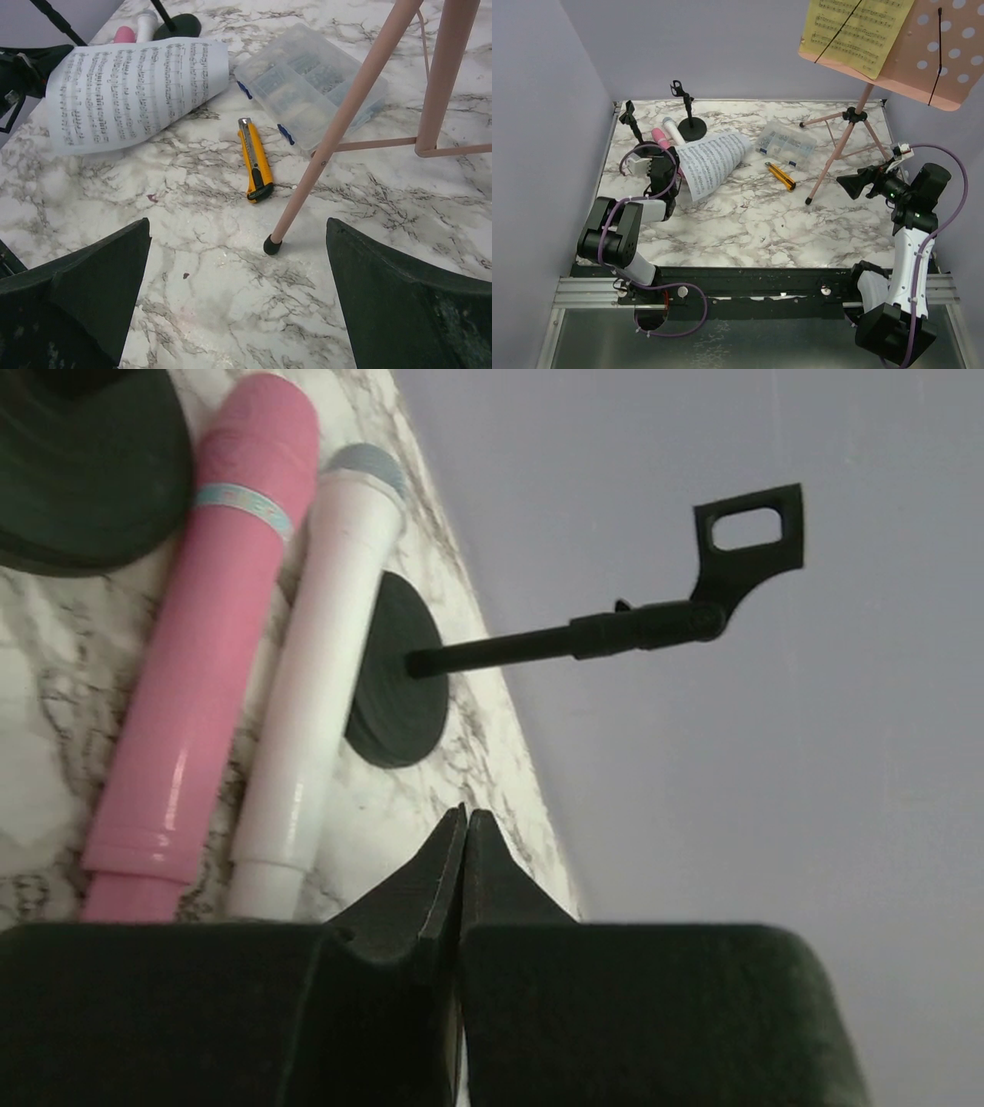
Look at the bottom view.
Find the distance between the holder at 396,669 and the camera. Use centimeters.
Roughly 33cm.

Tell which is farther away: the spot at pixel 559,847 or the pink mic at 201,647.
The spot at pixel 559,847.

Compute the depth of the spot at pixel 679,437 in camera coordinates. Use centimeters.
Roughly 40cm.

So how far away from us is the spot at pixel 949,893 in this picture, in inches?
Roughly 22in.

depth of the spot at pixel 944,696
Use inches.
Roughly 18in.

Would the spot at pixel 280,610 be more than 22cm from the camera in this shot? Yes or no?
Yes.

